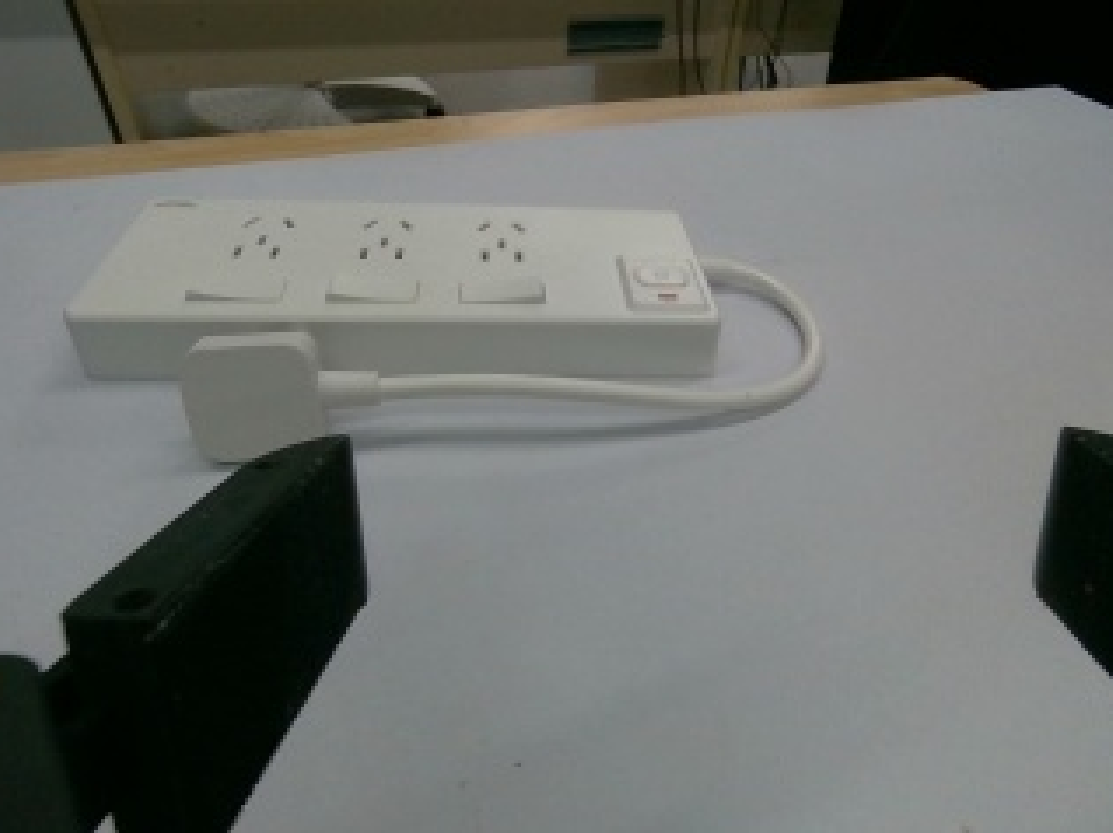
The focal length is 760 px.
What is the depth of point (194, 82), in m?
1.233
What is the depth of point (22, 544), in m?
0.200
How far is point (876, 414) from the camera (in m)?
0.276
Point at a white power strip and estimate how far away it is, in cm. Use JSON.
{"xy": [425, 288], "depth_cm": 26.5}
